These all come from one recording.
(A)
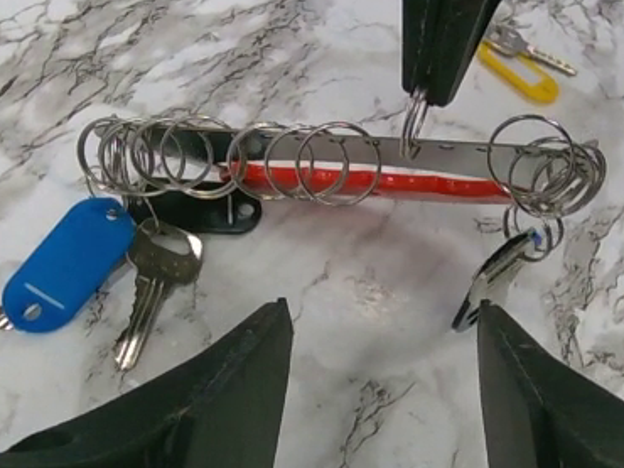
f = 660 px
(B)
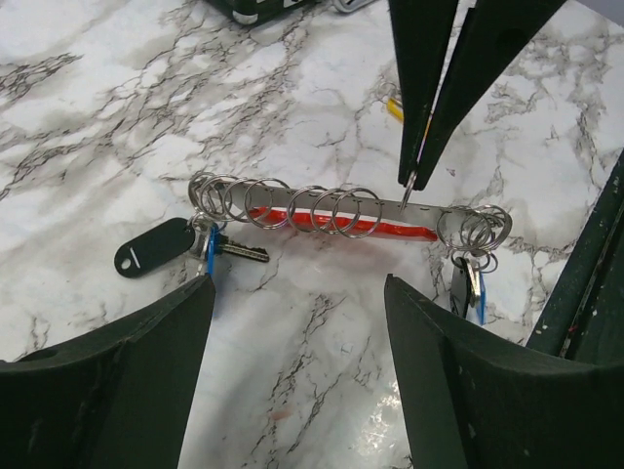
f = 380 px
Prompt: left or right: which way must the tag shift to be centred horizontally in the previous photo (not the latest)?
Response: Left

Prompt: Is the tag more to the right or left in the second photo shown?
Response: Left

